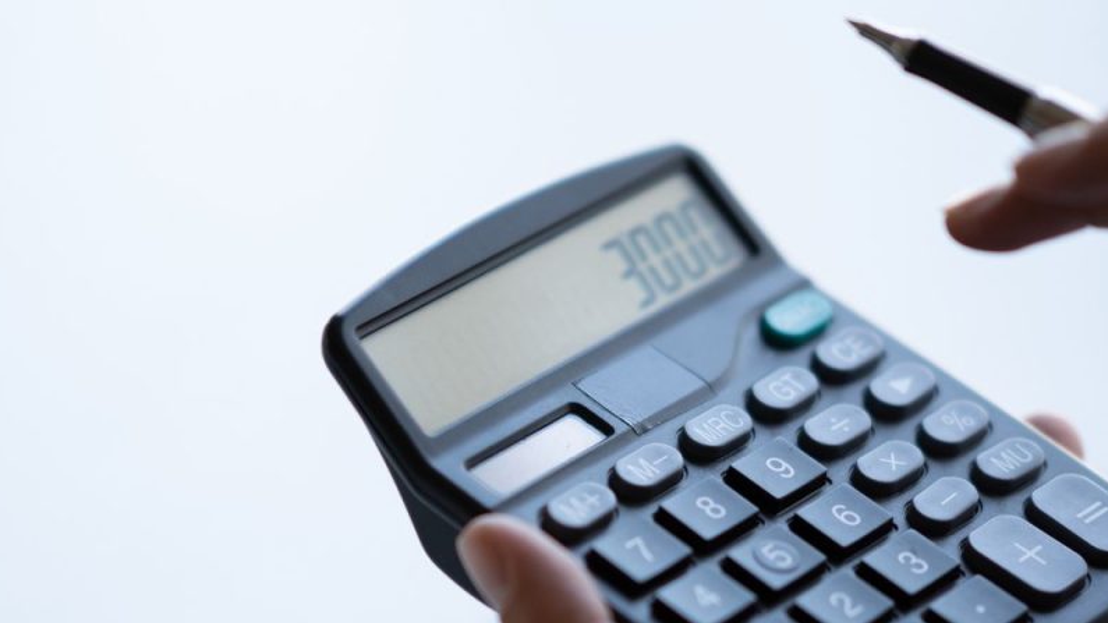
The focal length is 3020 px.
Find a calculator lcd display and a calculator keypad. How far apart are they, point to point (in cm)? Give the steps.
Calculator lcd display: at (555, 301), depth ~ 56.1 cm
Calculator keypad: at (843, 533), depth ~ 52.3 cm
Offset across the image ~ 6.5 cm
Depth offset = 56.1 - 52.3 = 3.8 cm
Distance = sqrt(offset across the image**2 + depth offset**2) = sqrt(6.5**2 + 3.8**2) = 7.5 cm
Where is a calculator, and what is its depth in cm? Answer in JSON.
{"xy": [739, 468], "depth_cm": 53.2}
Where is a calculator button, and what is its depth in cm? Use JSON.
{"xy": [1090, 519], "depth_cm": 53.3}
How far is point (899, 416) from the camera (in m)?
0.553
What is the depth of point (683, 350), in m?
0.563
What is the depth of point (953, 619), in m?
0.508
